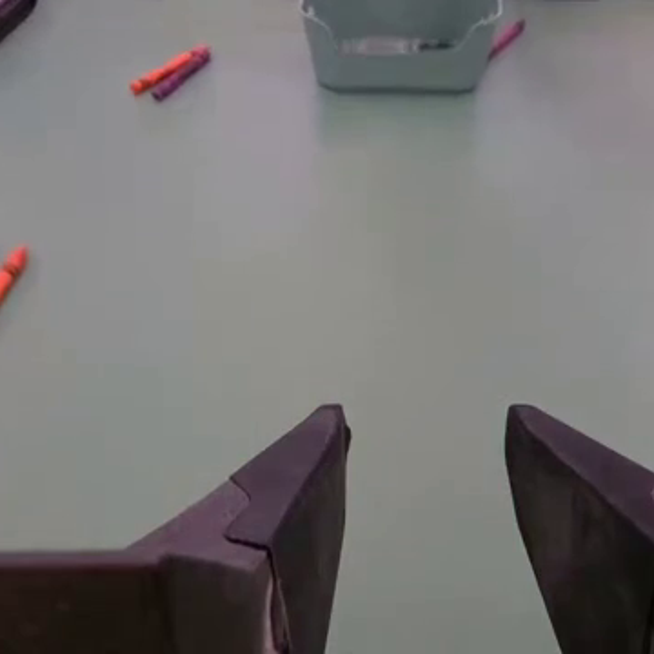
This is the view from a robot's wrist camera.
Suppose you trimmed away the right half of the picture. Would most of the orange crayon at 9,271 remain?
yes

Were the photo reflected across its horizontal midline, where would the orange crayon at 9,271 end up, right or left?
left

